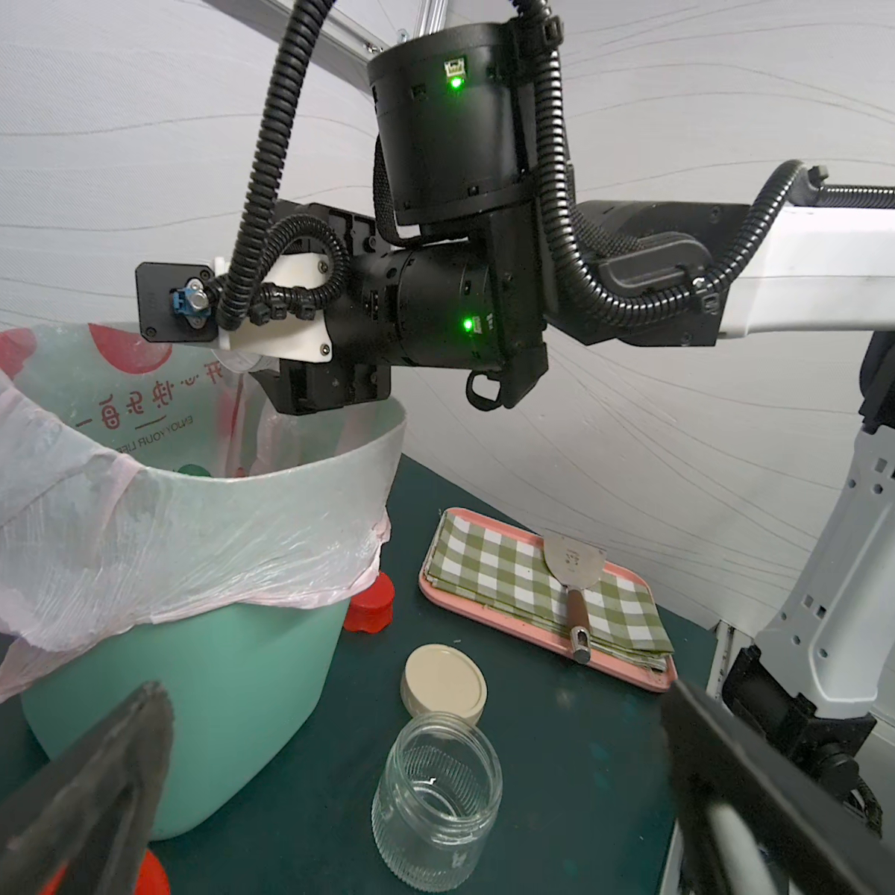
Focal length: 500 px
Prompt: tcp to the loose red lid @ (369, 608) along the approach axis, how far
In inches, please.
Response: 12.2 in

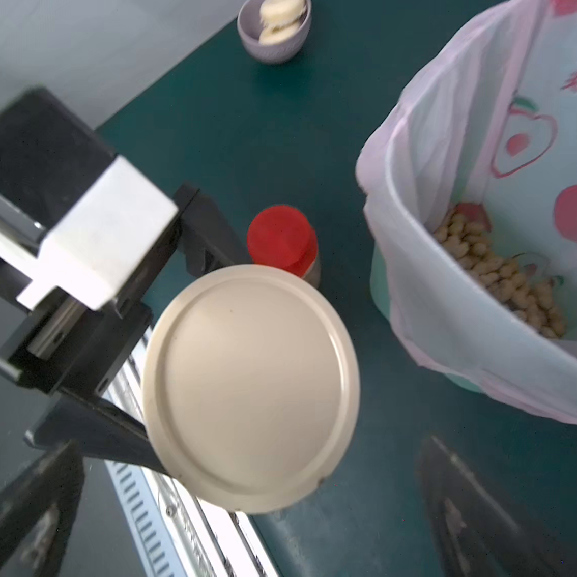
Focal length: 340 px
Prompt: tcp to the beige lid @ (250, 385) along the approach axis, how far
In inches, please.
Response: 1.0 in

